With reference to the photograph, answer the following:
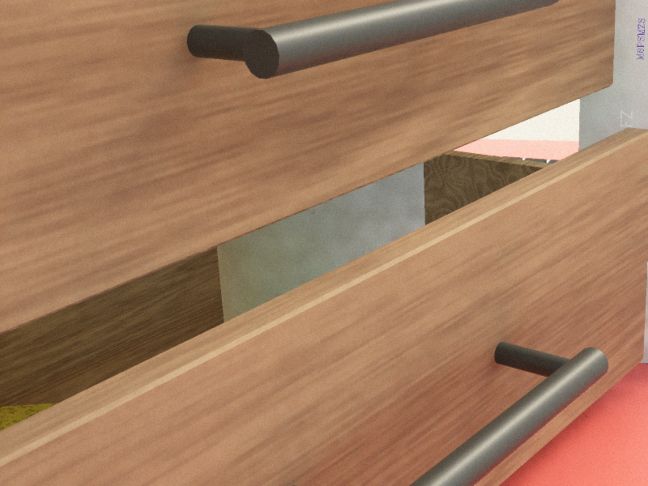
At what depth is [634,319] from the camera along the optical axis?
0.453 m

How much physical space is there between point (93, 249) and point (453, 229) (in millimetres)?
127

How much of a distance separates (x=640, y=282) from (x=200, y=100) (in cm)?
25.9

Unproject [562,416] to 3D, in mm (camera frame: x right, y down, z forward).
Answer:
(94, 68, 412)

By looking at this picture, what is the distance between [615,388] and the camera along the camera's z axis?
1.566 ft

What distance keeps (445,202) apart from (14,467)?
32.1 centimetres

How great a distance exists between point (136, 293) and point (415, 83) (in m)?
0.235

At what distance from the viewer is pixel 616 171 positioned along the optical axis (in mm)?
412

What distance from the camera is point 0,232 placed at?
0.221 meters

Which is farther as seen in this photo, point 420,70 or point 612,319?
point 612,319

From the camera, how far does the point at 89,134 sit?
0.771ft

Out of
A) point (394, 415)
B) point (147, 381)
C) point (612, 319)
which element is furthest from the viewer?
point (612, 319)

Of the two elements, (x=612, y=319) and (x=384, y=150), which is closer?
(x=384, y=150)

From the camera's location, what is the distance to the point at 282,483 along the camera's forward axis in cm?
28.0

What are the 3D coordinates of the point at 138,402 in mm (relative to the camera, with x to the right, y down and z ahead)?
(-42, 36, 235)

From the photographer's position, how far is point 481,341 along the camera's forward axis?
13.84 inches

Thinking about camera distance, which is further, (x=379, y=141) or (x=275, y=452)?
(x=379, y=141)

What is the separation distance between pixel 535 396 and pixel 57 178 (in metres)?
0.164

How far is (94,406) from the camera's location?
22.9 cm

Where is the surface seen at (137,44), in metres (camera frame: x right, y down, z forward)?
(-0.043, -0.046, 0.241)

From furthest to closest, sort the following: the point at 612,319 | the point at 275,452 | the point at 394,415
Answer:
the point at 612,319 → the point at 394,415 → the point at 275,452

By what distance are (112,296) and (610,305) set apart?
23.1 centimetres

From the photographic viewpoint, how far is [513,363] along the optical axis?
35.6 centimetres
